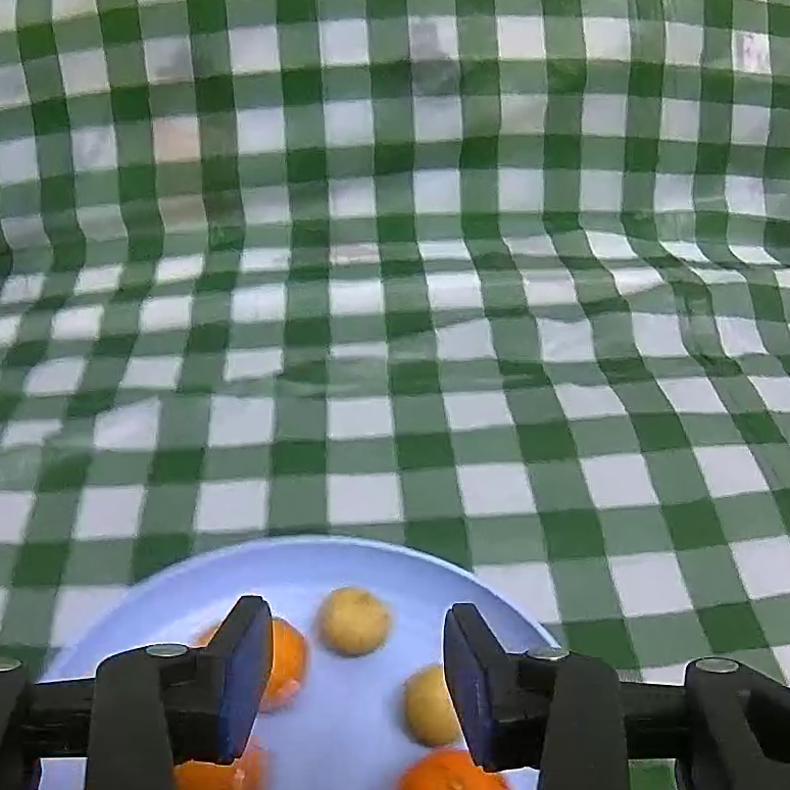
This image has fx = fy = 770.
In the image, the checked cloth @ column 618, row 186 is, relative to the small yellow fruit @ column 356, row 619, on the right.
To reach the checked cloth @ column 618, row 186, the light blue plate @ column 340, row 747 would have to move horizontally in the image, toward the right.
toward the small yellow fruit @ column 356, row 619, the camera-relative depth direction for the checked cloth @ column 618, row 186: closer
the depth move for the checked cloth @ column 618, row 186 to reach the light blue plate @ column 340, row 747, relative to the camera, is closer
Vertical direction in the photo, the checked cloth @ column 618, row 186 to the small yellow fruit @ column 356, row 619: down.
Sliding the small yellow fruit @ column 356, row 619 over to the light blue plate @ column 340, row 747 would move it in the image in this vertical direction: down.
